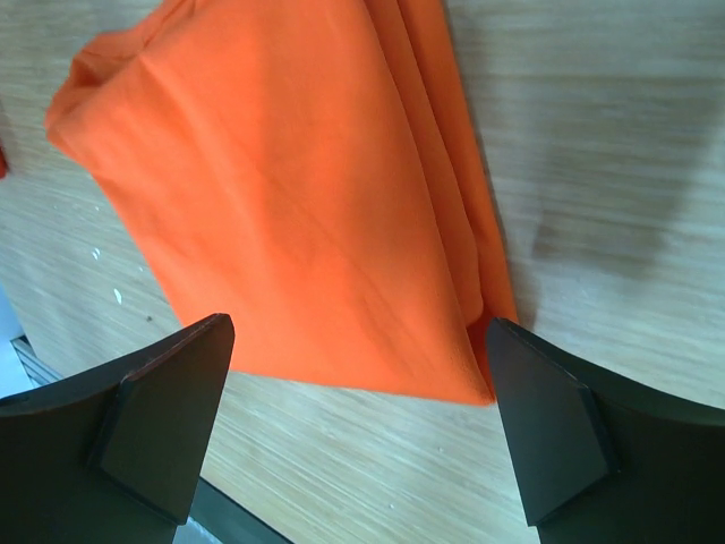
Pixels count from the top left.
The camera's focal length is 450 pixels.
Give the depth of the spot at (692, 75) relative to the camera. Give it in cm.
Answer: It's 12.1 cm away.
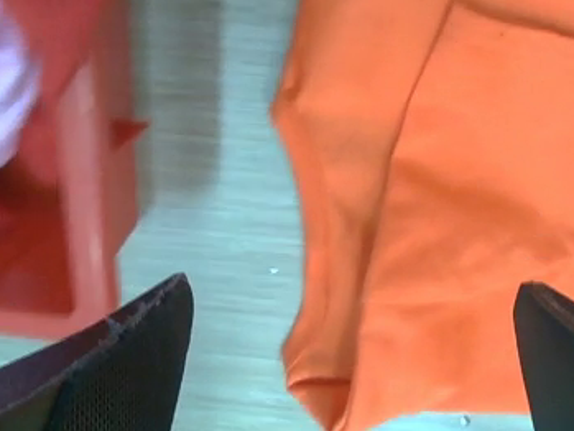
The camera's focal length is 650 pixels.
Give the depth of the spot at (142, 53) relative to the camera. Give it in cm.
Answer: It's 29.8 cm away.
